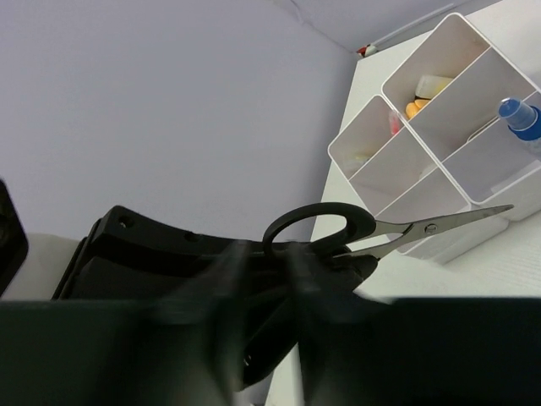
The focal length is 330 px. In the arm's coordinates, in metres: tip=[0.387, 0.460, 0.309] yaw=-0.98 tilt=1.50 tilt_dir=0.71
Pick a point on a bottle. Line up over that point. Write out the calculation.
Bottle: pixel (522, 117)
Where the gripper would land: right of the image
Gap right in the image ≈ 0.069 m (as if seen from straight overhead; perspective puts the point's pixel left of the landing spot)
Gap up in the image ≈ 0.119 m
Image right, in the arm's axes = (cos(yaw), sin(yaw)) = (cos(-0.98), sin(-0.98)) = (0.557, -0.830)
Image up, in the arm's axes = (-sin(yaw), cos(yaw)) = (0.830, 0.557)
Move = gap right × image right + gap up × image up = 0.069 × (0.557, -0.830) + 0.119 × (0.830, 0.557) = (0.137, 0.009) m
New position = tip + move = (0.387, 0.460) + (0.137, 0.009) = (0.524, 0.469) m
Length of the move = √(0.137² + 0.009²) = 0.137 m
Lined up before moving (within 0.02 m)? 0.137 ≥ 0.02, so no
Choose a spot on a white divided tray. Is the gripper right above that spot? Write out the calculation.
White divided tray: pixel (467, 168)
Where the gripper would land: right of the image
Gap right in the image ≈ 0.000 m
Gap up in the image ≈ 0.141 m
Image right, in the arm's axes = (cos(yaw), sin(yaw)) = (cos(-0.98), sin(-0.98)) = (0.557, -0.830)
Image up, in the arm's axes = (-sin(yaw), cos(yaw)) = (0.830, 0.557)
Move = gap right × image right + gap up × image up = 0.000 × (0.557, -0.830) + 0.141 × (0.830, 0.557) = (0.117, 0.079) m
New position = tip + move = (0.387, 0.460) + (0.117, 0.079) = (0.504, 0.539) m
Length of the move = √(0.117² + 0.079²) = 0.141 m
Lined up (within 0.02 m)? 0.141 ≥ 0.02, so no
